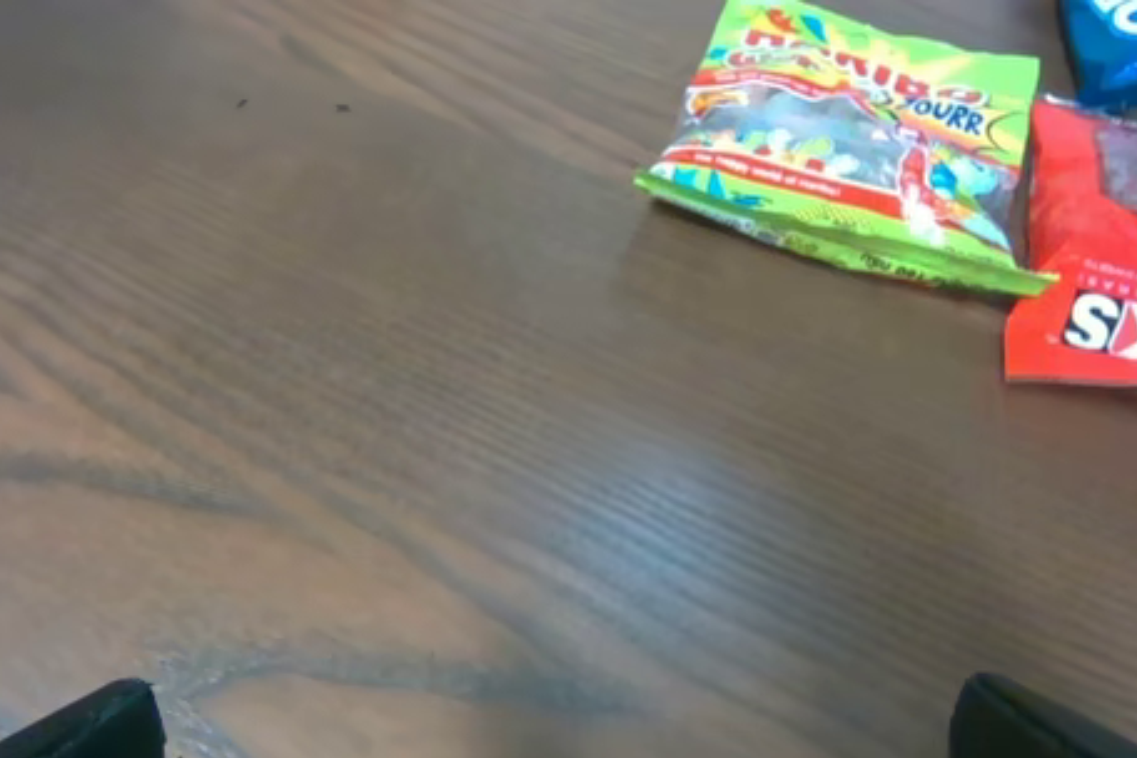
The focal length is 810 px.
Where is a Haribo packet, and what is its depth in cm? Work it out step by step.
Pixel: (846, 148)
Opposite edges: (683, 100), (1017, 181)
Span in pixels = √((1017 - 683)² + (181 - 100)²) = 344 px
True span ≈ 13.1 cm
Distance = focal length · true span / span in pixels = 810 · 13.1 / 344 = 30.8 cm
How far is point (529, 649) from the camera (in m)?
0.204
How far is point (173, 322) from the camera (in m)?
0.248
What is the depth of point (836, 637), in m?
0.216
